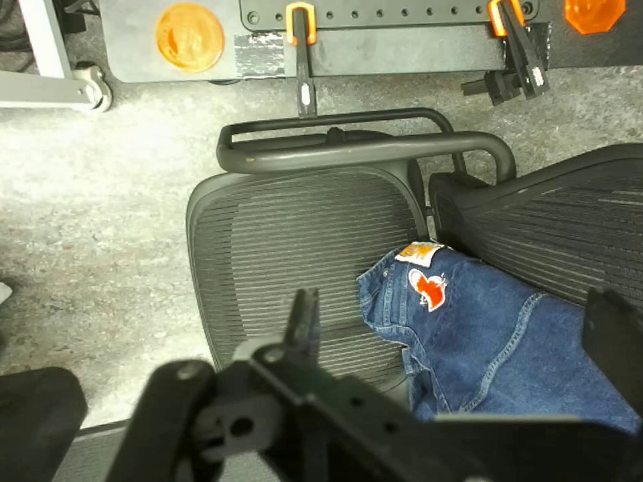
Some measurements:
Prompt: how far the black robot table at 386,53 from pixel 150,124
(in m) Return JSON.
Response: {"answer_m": 0.958}

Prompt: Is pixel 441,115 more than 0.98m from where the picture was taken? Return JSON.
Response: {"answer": true}

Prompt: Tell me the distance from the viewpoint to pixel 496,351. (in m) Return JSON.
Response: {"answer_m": 0.646}

